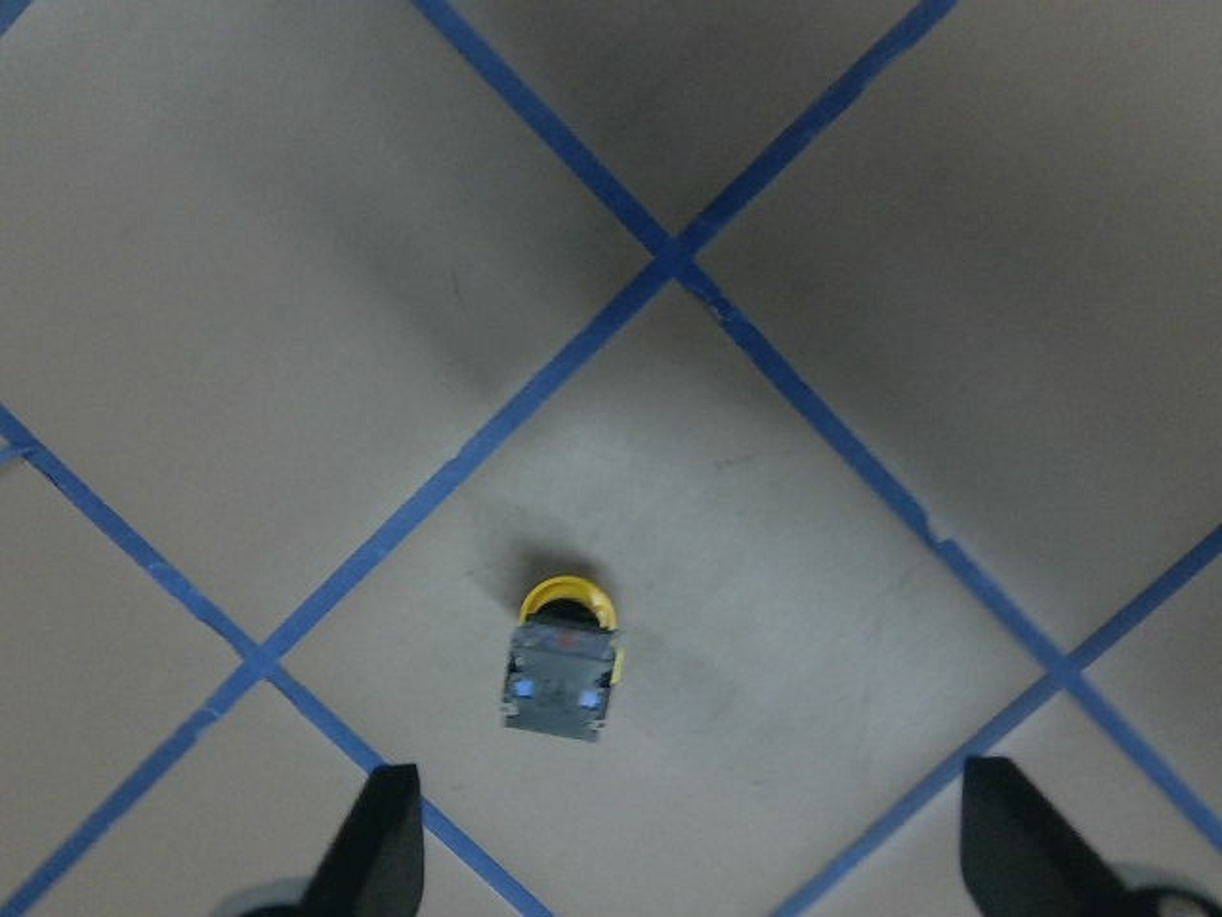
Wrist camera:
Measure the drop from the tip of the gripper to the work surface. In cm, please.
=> 20.9 cm.
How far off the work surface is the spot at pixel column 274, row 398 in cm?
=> 0.0 cm.
